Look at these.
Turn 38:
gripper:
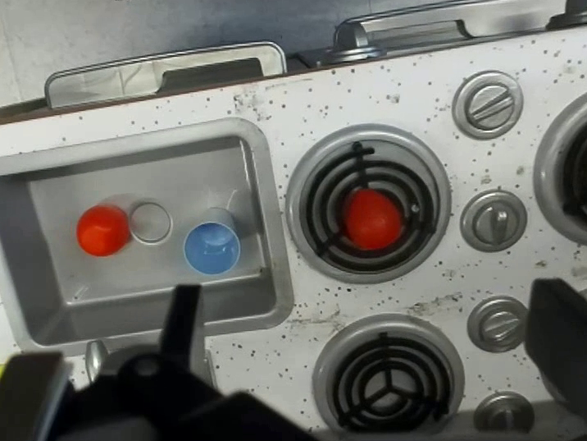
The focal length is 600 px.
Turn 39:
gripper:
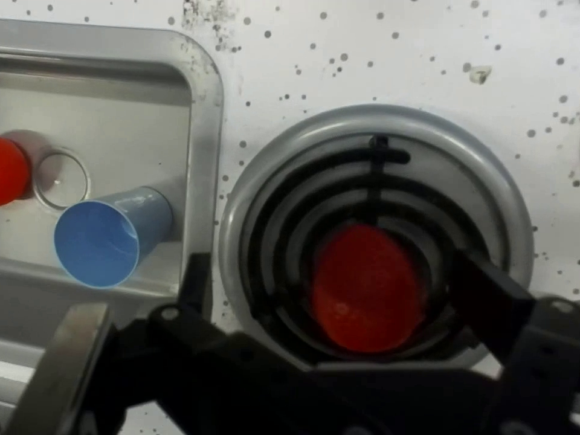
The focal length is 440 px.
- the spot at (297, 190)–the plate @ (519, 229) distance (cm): 9.7
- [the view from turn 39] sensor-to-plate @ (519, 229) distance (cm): 19.9
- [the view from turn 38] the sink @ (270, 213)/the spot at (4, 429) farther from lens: sink @ (270, 213)
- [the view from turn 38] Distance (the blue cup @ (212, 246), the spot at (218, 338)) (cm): 8.7
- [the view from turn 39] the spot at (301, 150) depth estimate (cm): 20.2
